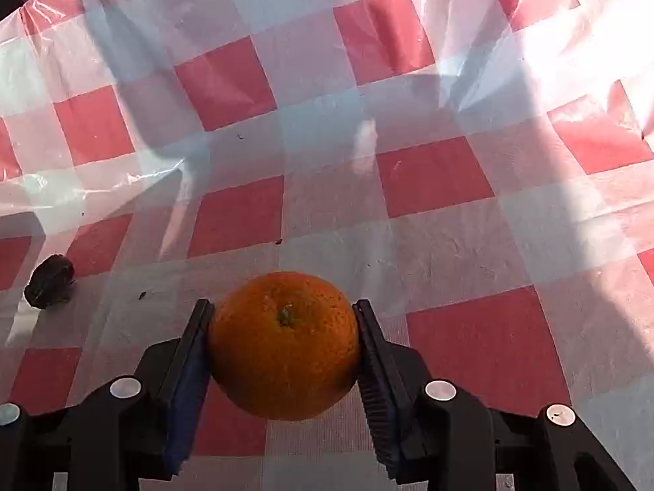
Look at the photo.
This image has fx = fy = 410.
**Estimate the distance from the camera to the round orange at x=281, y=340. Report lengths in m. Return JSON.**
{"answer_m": 0.092}

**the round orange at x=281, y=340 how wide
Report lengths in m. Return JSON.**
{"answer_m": 0.038}

